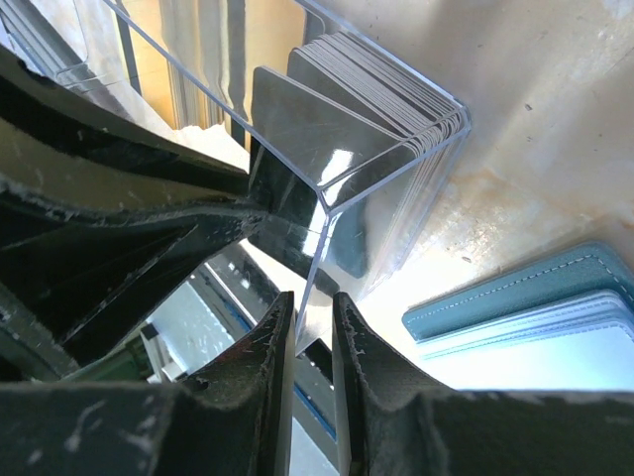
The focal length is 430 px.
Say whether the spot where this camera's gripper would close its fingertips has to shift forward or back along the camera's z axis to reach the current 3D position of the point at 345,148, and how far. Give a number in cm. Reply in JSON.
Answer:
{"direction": "back", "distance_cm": 3.7}

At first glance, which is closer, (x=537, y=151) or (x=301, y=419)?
(x=537, y=151)

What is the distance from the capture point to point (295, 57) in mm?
133

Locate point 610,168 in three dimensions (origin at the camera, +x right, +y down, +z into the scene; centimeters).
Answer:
(7.4, -1.8, 10.5)

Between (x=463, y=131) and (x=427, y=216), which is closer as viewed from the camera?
(x=463, y=131)

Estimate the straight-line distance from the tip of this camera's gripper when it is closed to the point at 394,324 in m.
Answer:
0.079

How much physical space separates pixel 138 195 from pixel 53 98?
3.0cm

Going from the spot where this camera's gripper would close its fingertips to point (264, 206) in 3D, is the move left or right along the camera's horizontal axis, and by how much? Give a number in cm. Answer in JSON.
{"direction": "left", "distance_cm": 1.8}

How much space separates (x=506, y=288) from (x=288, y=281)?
16.5 cm

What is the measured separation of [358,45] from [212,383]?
4.55 inches

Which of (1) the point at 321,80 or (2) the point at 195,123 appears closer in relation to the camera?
(1) the point at 321,80

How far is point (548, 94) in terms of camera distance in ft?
0.355

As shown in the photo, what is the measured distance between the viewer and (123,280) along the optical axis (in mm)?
123

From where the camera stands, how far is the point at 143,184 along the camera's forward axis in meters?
0.110

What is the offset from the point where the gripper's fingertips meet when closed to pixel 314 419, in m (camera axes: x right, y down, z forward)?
(-0.002, 0.134, 0.215)

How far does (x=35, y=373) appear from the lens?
11.2 cm

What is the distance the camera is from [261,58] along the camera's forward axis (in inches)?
6.59

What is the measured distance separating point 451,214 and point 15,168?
5.00 inches

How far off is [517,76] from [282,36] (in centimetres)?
8.9

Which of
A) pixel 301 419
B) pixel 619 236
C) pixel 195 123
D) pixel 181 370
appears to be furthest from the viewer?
pixel 181 370

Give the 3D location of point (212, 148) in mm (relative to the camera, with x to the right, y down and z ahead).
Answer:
(-61, -53, 253)

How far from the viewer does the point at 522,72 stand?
110 mm

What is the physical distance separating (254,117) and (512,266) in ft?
0.317

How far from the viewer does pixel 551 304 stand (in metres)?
0.127

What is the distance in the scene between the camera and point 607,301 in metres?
0.111

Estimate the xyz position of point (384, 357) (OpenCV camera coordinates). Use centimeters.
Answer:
(1.4, 2.5, 8.9)

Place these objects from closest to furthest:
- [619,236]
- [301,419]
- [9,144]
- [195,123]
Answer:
1. [9,144]
2. [619,236]
3. [195,123]
4. [301,419]
